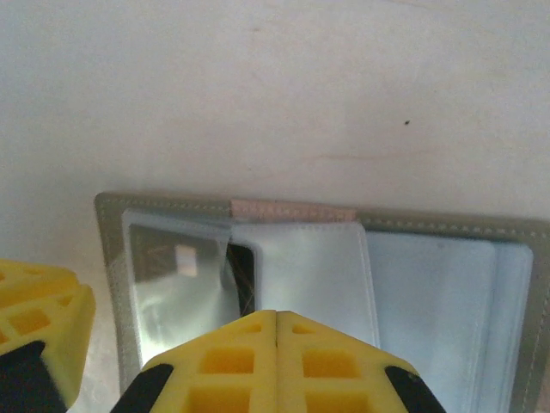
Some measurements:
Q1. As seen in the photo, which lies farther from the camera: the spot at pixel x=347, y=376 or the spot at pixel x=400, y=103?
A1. spot at pixel x=400, y=103

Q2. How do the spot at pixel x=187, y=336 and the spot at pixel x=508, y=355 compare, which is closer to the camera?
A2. spot at pixel x=508, y=355

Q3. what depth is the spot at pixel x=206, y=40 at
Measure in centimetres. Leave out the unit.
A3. 11.4

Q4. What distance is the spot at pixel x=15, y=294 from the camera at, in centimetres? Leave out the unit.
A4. 12.3

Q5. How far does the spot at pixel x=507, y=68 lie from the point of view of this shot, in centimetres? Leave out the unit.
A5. 9.1

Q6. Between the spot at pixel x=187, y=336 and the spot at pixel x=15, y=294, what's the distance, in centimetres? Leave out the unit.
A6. 6.5

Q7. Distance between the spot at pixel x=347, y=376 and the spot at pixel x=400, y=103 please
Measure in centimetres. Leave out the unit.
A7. 7.6

